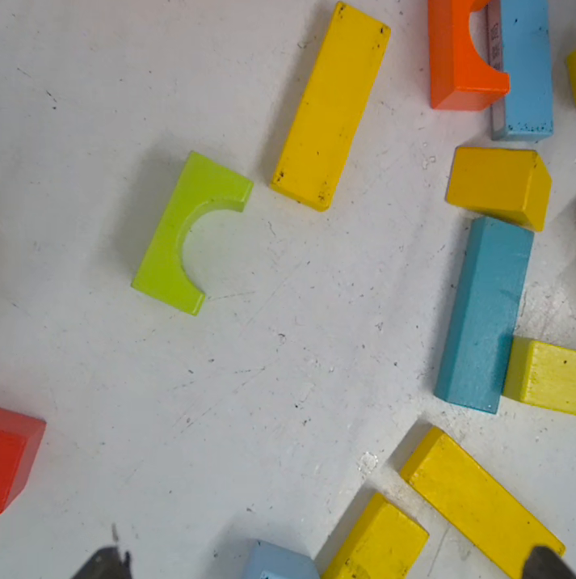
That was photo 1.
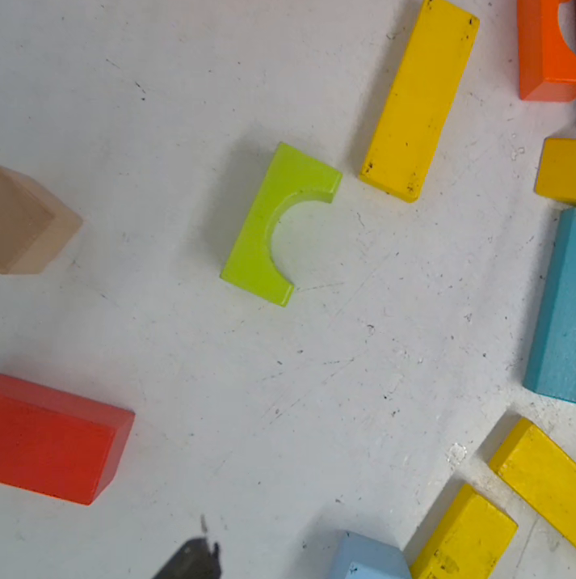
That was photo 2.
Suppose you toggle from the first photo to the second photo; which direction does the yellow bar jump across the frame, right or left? Right
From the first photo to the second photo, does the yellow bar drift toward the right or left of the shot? Right
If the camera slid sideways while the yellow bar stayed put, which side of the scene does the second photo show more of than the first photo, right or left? Left
